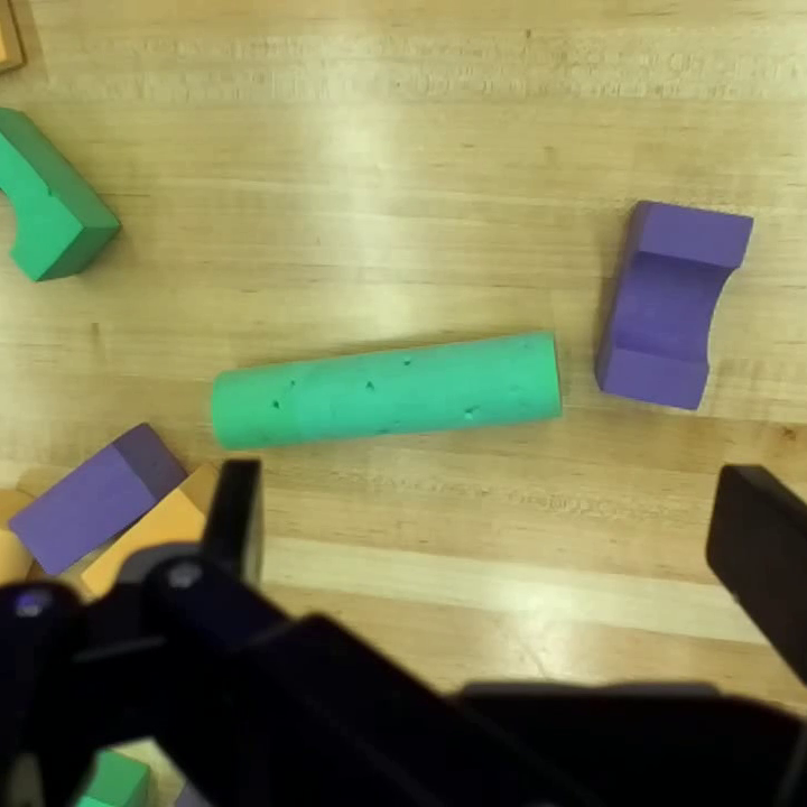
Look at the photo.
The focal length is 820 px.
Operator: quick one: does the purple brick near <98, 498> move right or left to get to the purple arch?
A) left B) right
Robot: B
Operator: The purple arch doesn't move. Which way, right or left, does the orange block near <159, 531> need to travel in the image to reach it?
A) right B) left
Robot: A
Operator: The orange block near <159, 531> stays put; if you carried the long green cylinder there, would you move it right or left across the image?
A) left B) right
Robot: A
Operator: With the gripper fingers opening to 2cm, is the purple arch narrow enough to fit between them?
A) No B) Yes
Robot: A
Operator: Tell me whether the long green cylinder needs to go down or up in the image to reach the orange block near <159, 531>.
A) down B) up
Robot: A
